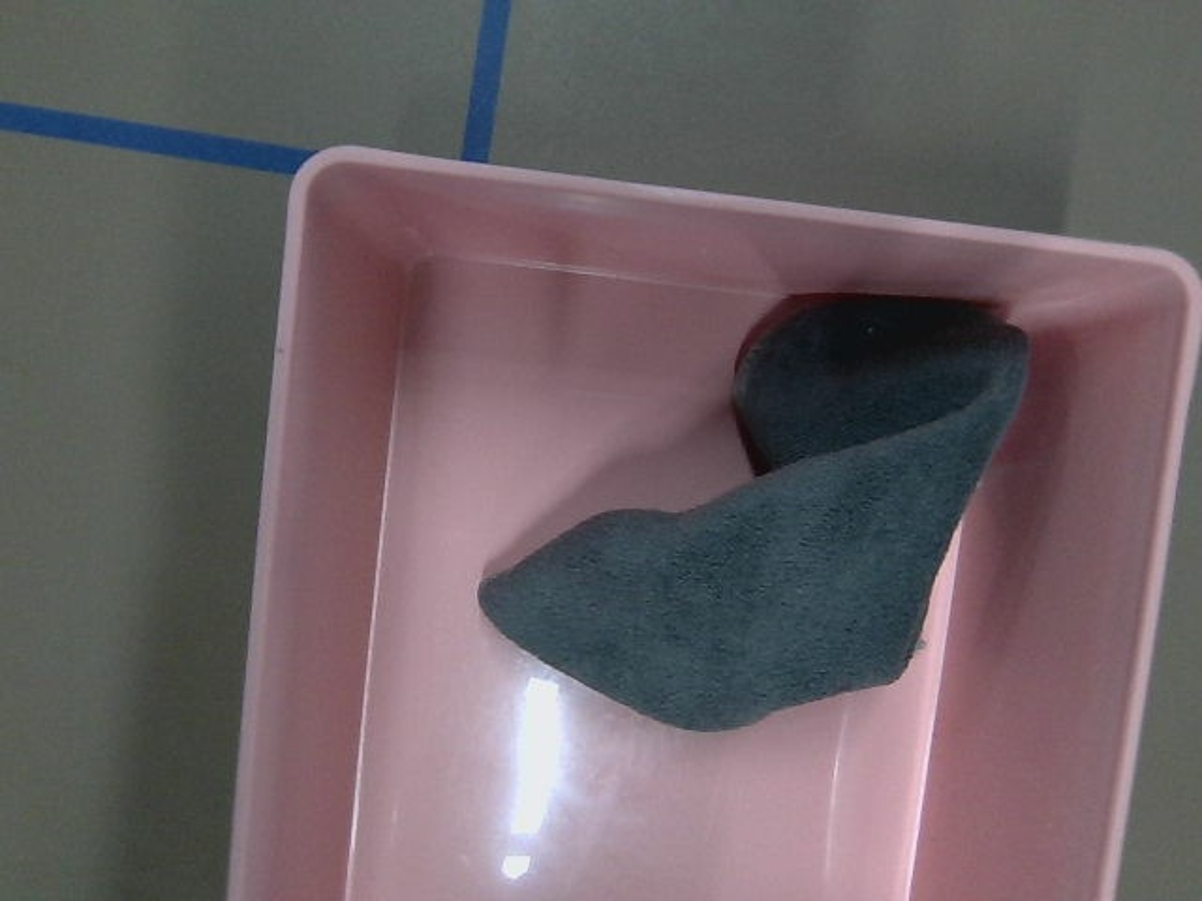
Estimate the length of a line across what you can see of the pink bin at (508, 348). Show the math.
Actual size ~ 24.4 cm
Opposite edges: (262, 521), (1156, 603)
Apparent size = sqrt((1156 - 262)**2 + (603 - 521)**2) = 898 px
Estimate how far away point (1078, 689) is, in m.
0.261
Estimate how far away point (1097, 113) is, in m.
0.328
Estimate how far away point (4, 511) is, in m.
0.328
